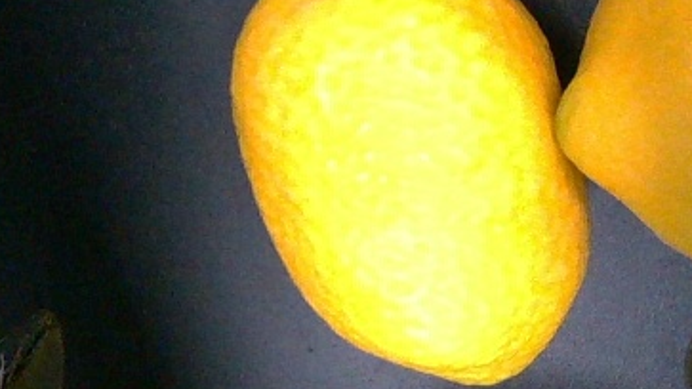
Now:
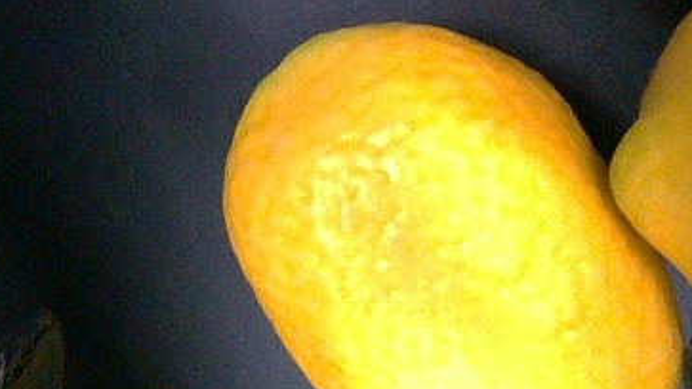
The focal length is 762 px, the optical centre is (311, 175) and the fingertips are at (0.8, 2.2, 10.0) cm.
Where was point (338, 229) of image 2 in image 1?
[329, 108]
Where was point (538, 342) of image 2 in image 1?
[475, 228]
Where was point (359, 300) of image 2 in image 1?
[338, 177]
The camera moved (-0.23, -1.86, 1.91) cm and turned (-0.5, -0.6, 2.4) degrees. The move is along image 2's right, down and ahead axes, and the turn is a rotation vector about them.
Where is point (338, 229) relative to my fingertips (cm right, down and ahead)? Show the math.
Match in image 1: (329, 108)
Lens distortion: small
Corrected for the turn = (329, 108) rotated by (0.5, 0.6, -2.4) degrees = (334, 100)
Parallax in y = 100 − 229 = -129 px
Pixels from centre = 100 − 175 = -75 px
Depth = (focal length × move down − pixels from centre × move ahead) / parallax = (762 × (-1.86) − (-75) × 1.91) / (-129) = (-1417.32 − (-143.25)) / (-129) = -1274.07 / (-129) = 9.9 cm
Right of the camera = (x − centre x) × depth / focal length = (338 − 311) × 9.9 / 762 = 0.4 cm
Down from the camera = (y − centre y) × depth / focal length = (229 − 175) × 9.9 / 762 = 0.7 cm
From the fingertips = (right, down, depth) − fingertips = (0.4, 0.7, 9.9) − (0.8, 2.2, 10.0) = (-0.4, -1.5, -0.1) cm
Between the fingers? maybe
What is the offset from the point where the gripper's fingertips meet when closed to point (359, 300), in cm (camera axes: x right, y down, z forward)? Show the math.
Match in image 1: (338, 177)
Lens distortion: small
Corrected for the turn = (338, 177) rotated by (0.5, 0.6, -2.4) degrees = (346, 169)
Parallax in y = 169 − 300 = -131 px
Pixels from centre = 169 − 175 = -6 px
Depth = (focal length × move down − pixels from centre × move ahead) / parallax = (762 × (-1.86) − (-6) × 1.91) / (-131) = (-1417.32 − (-11.46)) / (-131) = -1405.86 / (-131) = 10.7 cm
Right of the camera = (x − centre x) × depth / focal length = (359 − 311) × 10.7 / 762 = 0.7 cm
Down from the camera = (y − centre y) × depth / focal length = (300 − 175) × 10.7 / 762 = 1.8 cm
From the fingertips = (right, down, depth) − fingertips = (0.7, 1.8, 10.7) − (0.8, 2.2, 10.0) = (-0.1, -0.4, 0.7) cm
Between the fingers? maybe
